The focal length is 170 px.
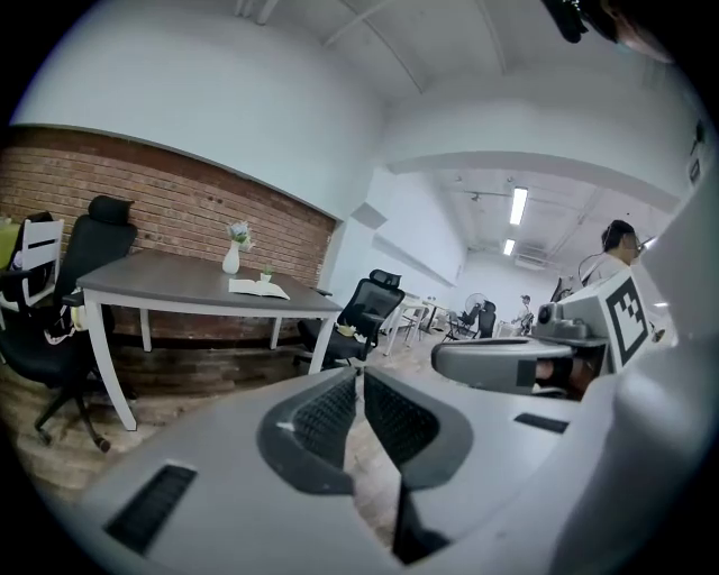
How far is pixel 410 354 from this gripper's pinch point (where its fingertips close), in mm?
2854

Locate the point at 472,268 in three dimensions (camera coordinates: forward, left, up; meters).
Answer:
(5.069, -3.711, 0.622)

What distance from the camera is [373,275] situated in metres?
1.821

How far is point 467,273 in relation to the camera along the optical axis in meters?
5.154

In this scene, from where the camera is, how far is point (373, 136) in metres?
1.601

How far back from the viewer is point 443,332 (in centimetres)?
472.3

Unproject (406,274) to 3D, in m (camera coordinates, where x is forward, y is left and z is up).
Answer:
(3.300, -0.891, 0.258)

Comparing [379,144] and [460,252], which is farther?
[460,252]

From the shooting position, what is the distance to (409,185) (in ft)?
7.815

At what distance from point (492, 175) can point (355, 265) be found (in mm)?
2988

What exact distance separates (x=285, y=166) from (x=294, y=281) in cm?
93.4

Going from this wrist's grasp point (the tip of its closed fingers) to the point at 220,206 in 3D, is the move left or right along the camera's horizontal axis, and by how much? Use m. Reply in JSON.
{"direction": "left", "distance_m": 1.043}

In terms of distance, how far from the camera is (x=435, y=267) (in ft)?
12.614

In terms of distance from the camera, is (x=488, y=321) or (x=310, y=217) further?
(x=488, y=321)

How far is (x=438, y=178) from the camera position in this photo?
115.79 inches

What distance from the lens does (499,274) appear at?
4508 mm

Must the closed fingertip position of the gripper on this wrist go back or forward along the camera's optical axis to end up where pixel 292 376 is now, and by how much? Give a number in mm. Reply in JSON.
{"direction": "forward", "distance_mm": 1176}

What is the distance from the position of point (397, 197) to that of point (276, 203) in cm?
165.1

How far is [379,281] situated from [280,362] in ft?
4.119

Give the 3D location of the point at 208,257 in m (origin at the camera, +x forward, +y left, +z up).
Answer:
(1.006, 1.141, 0.223)

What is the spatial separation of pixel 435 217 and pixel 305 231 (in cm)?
288.9

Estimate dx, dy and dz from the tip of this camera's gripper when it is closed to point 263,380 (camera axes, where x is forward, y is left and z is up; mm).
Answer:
(1009, 769, -669)

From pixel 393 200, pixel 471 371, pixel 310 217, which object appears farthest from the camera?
pixel 393 200

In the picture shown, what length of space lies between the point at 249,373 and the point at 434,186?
158.90 inches

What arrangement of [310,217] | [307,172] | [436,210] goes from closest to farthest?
[307,172]
[310,217]
[436,210]

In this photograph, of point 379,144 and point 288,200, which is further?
point 379,144

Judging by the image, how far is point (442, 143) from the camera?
116.2 cm
